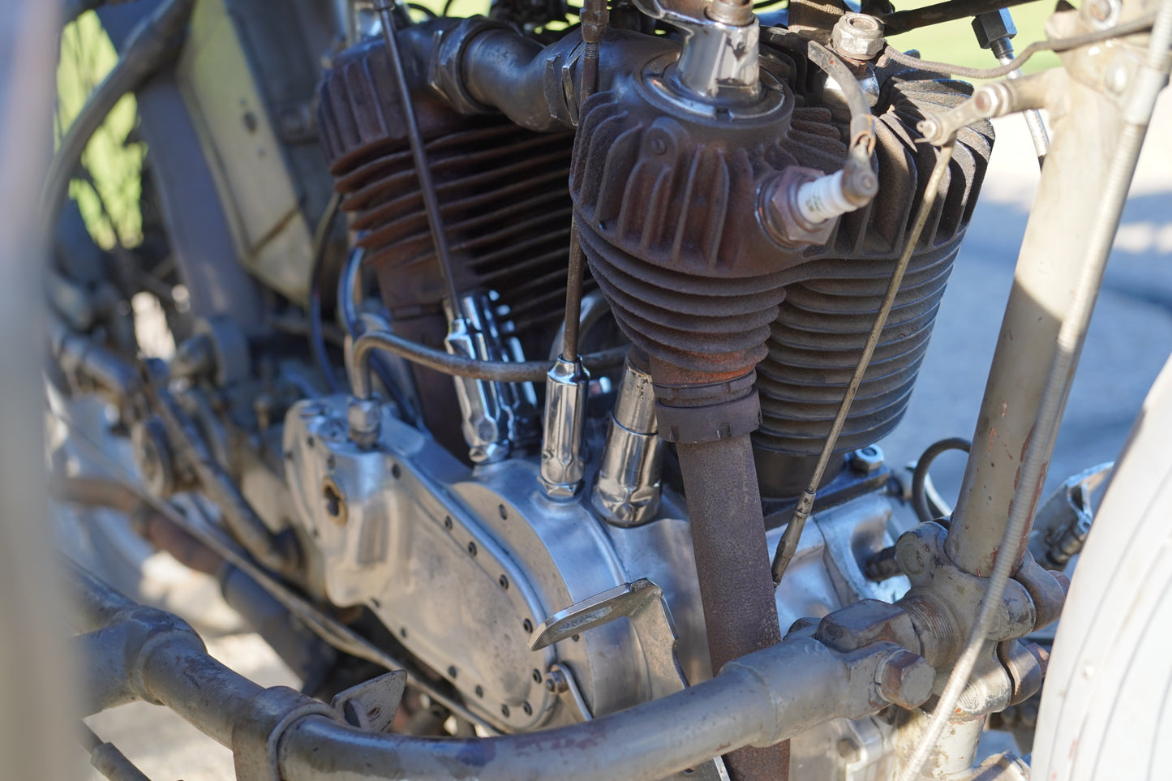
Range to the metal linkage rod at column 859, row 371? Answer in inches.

24.5

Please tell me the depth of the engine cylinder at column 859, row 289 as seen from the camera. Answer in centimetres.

63.5

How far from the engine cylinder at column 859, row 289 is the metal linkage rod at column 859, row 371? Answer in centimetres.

3.5

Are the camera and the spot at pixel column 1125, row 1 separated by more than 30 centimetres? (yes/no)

yes

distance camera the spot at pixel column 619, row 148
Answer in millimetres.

595

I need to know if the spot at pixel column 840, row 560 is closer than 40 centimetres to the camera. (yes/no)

no

